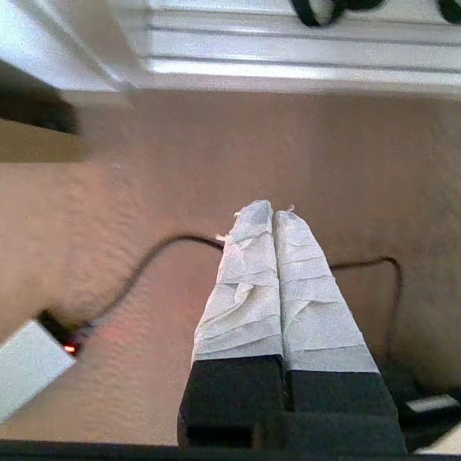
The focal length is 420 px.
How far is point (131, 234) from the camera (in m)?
0.745
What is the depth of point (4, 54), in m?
0.421
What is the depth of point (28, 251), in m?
0.733
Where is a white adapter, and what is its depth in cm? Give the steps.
Position in the image: (10, 375)
Endpoints: (2, 344), (41, 390)
Span in the image = √((41 - 2)² + (390 - 344)²) = 60 px
True span ≈ 10.5 cm
Depth = focal length × true span / span in the image = 420 × 10.5 / 60 = 73.5 cm
